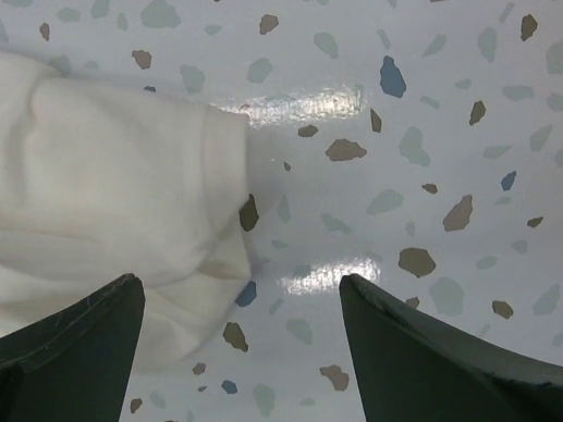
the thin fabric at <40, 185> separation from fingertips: 13.1 centimeters
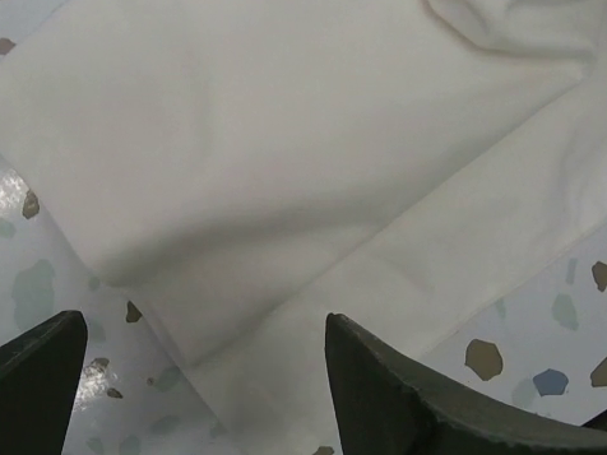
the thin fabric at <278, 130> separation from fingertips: 7.7 centimeters
